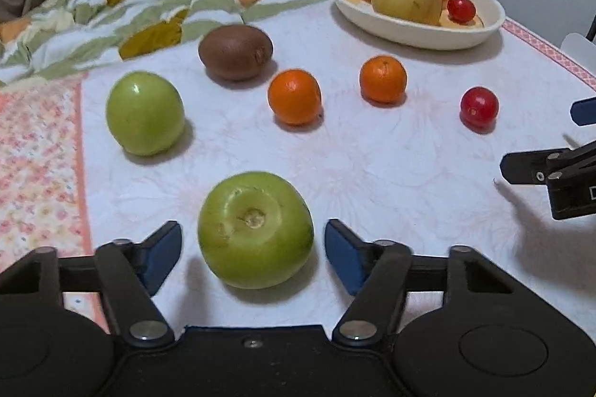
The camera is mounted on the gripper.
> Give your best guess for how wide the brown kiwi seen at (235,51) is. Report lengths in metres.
0.058 meters
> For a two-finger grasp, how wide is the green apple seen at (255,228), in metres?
0.049 meters
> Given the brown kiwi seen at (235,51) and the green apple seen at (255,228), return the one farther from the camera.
the brown kiwi
